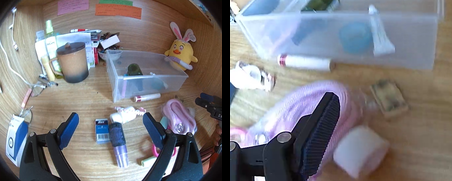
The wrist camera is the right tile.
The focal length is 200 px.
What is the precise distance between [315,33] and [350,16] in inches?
2.09

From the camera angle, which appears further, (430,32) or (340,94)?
(340,94)

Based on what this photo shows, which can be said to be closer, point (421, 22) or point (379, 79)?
point (421, 22)

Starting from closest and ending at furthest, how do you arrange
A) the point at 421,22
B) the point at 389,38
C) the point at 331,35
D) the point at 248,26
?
the point at 421,22 < the point at 389,38 < the point at 331,35 < the point at 248,26

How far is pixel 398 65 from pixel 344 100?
0.073m

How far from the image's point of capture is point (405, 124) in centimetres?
17.6

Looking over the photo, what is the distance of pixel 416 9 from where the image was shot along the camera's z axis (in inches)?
10.03

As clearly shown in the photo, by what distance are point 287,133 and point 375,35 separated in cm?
13.0

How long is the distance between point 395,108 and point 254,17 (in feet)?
0.625

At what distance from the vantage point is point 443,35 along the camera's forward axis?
0.708 feet

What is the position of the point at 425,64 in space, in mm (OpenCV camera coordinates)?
(85, -25, 193)

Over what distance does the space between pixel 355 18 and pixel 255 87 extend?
0.162 metres

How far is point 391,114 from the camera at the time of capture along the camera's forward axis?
0.588 feet

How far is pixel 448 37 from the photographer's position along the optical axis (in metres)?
0.212

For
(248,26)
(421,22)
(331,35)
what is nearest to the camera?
(421,22)

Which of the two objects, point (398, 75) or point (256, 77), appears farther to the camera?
point (256, 77)

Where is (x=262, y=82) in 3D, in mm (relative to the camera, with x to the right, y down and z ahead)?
(-101, -6, 248)

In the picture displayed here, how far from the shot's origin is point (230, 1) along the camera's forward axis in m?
0.405

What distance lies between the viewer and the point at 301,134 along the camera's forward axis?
3.42 inches

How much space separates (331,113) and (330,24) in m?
0.108

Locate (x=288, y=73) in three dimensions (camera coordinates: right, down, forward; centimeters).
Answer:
(-7.0, -1.8, 26.1)

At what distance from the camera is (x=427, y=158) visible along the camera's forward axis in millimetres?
152

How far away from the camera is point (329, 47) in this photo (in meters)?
0.223
